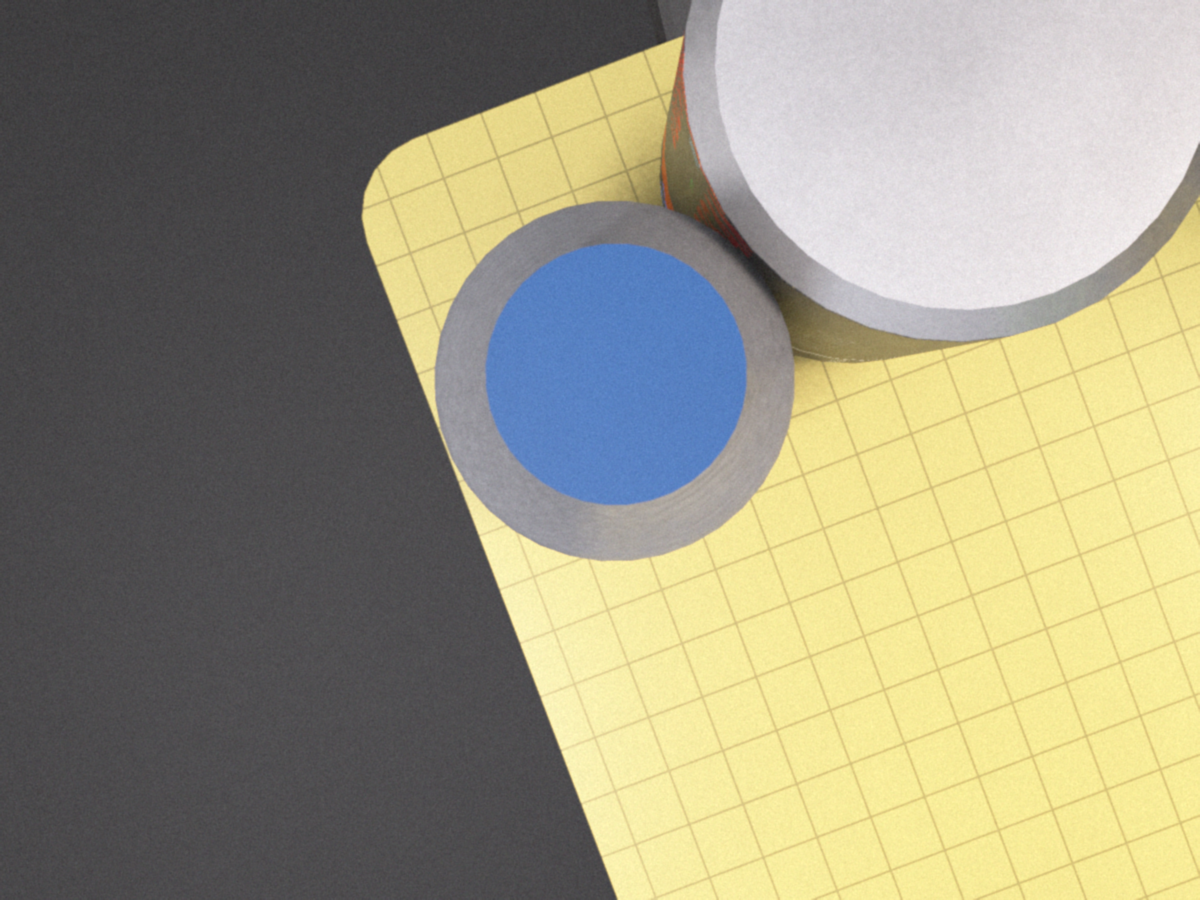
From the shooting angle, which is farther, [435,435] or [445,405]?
[435,435]

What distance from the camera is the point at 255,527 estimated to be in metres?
1.157

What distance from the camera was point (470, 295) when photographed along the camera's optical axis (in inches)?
9.06

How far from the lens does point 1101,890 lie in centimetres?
33.5

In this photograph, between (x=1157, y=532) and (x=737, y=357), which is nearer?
(x=737, y=357)

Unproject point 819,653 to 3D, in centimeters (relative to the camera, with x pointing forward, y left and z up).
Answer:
(33.5, -4.4, -4.1)

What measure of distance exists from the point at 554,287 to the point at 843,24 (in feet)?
0.200

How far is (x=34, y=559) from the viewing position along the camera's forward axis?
1158 millimetres

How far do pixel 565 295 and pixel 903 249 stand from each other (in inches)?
2.15

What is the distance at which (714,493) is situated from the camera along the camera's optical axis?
22.4 cm

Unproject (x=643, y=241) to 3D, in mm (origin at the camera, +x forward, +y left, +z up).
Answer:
(219, -6, 27)

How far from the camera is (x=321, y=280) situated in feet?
3.783

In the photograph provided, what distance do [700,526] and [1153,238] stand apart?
0.072 metres

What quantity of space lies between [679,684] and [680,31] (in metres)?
0.130

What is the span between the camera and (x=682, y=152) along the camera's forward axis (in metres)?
0.248

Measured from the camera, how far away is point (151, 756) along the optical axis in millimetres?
1161

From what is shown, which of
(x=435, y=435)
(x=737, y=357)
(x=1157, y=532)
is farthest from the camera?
(x=435, y=435)

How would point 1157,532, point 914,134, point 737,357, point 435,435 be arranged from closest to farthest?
point 737,357
point 914,134
point 1157,532
point 435,435

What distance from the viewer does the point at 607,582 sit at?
13.17 inches

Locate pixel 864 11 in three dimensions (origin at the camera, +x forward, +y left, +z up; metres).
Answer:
(0.222, -0.035, 0.058)

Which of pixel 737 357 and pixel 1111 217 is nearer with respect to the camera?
pixel 737 357

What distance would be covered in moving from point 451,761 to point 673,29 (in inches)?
34.92

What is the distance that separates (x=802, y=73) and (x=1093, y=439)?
0.140 m
